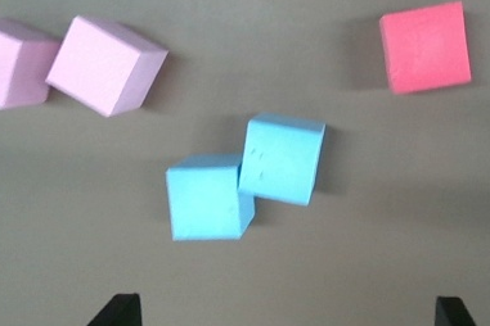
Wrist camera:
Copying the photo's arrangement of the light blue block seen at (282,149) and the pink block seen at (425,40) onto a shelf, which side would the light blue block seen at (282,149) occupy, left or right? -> left
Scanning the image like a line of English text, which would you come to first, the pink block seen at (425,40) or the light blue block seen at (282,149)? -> the light blue block
